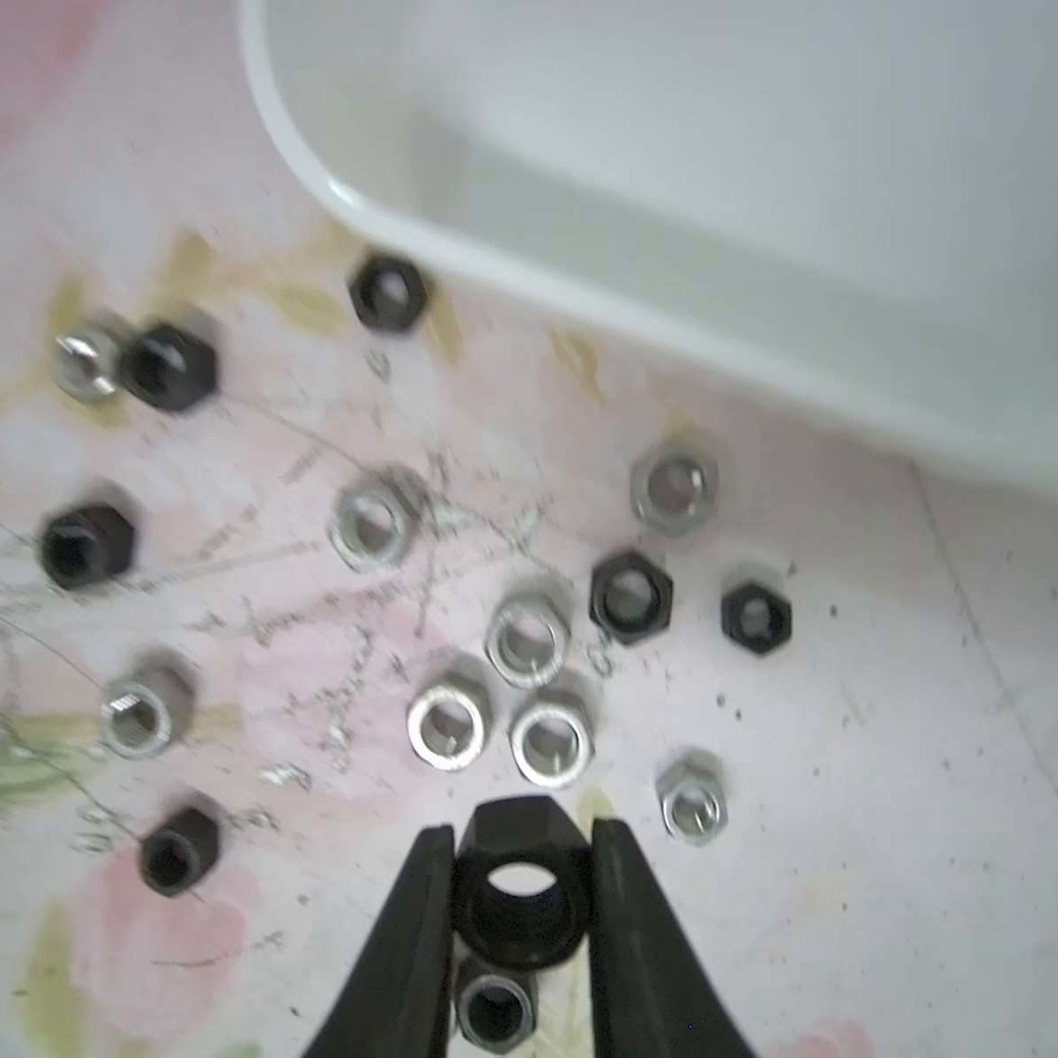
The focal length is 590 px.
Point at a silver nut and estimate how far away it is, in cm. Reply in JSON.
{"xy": [674, 475], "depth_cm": 18.5}
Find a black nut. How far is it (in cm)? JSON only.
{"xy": [632, 589], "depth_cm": 18.6}
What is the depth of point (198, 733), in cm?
19.9
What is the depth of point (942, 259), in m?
0.18
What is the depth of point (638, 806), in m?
0.19
